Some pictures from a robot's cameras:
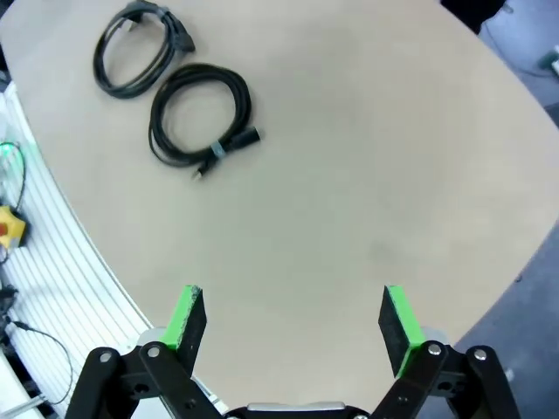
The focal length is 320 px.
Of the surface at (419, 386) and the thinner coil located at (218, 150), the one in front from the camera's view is the surface at (419, 386).
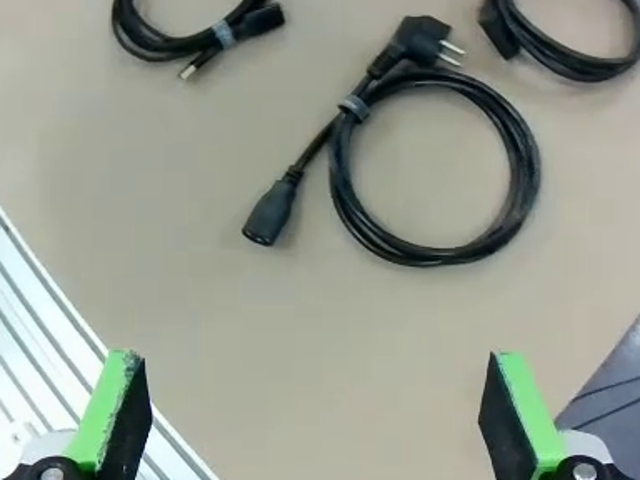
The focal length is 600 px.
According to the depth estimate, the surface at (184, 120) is 44.3 cm from the camera.
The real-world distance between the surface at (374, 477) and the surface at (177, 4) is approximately 39.8 cm.
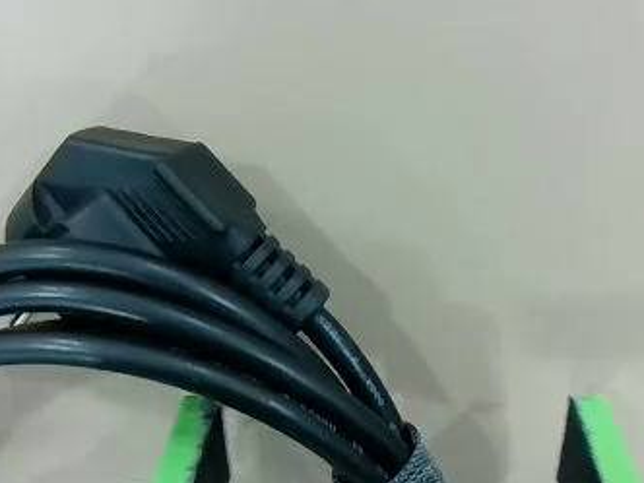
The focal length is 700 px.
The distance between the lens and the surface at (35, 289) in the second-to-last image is 56.8 cm.
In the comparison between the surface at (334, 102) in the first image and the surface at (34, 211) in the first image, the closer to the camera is the surface at (334, 102) in the first image.
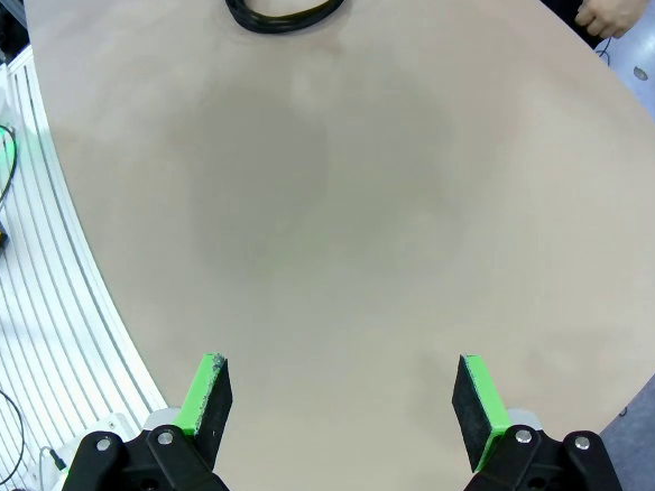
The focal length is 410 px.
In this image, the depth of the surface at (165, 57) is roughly 41.8 cm.
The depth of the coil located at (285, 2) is 42.1 cm.
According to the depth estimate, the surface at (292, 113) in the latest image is 38.2 cm from the camera.
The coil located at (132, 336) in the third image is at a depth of 12.3 cm.
